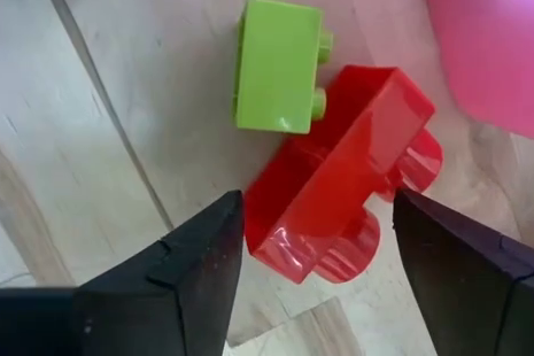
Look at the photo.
If only the right half of the picture were kept, would the part of the pink tray located at <523, 46> be cropped out?
Answer:
No
Hit the pink tray located at <523, 46> sideways toward the nearest side edge of the frame. Which way is that, right or left?
Answer:
Right
